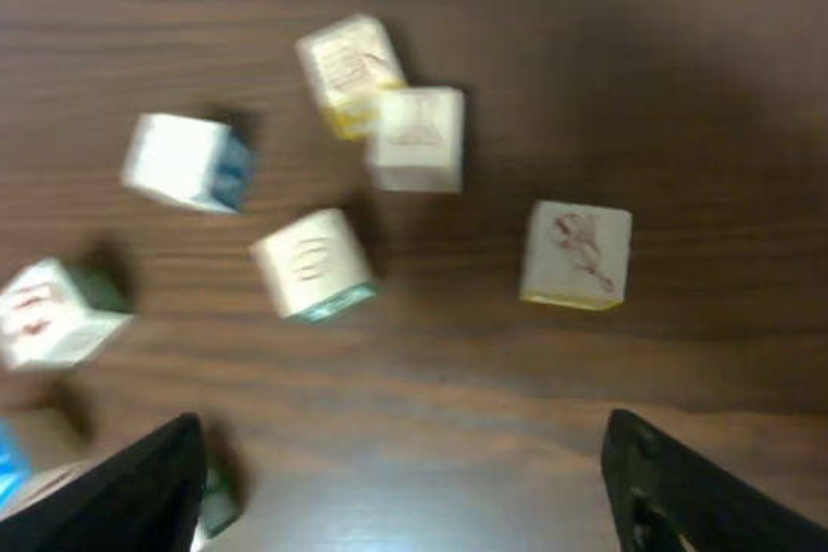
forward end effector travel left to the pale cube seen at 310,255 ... 0.089 m
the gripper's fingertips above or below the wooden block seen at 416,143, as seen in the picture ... below
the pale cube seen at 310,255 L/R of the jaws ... left
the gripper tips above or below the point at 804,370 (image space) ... below
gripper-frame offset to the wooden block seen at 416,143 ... right: 0.007 m; up: 0.040 m; forward: 0.106 m
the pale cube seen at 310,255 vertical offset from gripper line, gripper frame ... up: 0.005 m
